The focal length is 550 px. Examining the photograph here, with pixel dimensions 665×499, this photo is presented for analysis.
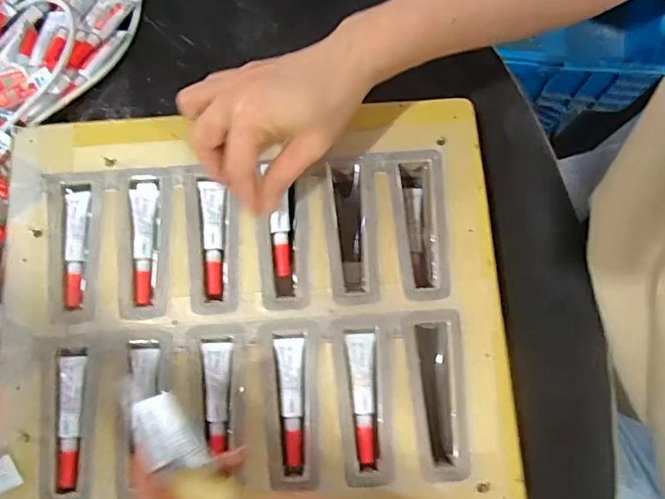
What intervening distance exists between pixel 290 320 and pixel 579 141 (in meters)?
0.826

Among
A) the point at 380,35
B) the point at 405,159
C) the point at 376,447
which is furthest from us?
the point at 405,159

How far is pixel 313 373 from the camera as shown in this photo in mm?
374

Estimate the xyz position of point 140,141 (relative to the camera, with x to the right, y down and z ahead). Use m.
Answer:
(-0.143, -0.081, 0.406)

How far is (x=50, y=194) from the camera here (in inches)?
15.70

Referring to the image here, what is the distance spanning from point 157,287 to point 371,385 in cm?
16.4

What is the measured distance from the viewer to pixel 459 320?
37.7 cm

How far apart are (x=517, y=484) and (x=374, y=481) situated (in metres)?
0.093

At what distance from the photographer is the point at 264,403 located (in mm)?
366

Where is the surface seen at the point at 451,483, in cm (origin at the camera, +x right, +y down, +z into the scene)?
(7.8, 15.2, 35.4)

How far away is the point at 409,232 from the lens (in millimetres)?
422

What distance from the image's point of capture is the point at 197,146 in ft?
1.170

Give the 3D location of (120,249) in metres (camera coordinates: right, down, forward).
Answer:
(-0.151, 0.000, 0.389)

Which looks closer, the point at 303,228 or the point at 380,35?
the point at 380,35

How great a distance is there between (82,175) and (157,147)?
0.190 feet

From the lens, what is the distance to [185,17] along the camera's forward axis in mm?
468

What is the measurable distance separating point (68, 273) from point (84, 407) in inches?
3.71

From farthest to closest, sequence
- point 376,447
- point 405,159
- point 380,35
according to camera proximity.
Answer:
point 405,159, point 376,447, point 380,35

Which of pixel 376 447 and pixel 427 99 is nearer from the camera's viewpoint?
pixel 376 447

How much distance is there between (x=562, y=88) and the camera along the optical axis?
724 millimetres

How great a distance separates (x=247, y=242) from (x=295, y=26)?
0.207 m

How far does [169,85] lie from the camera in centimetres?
46.4

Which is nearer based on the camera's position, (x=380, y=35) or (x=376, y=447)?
(x=380, y=35)
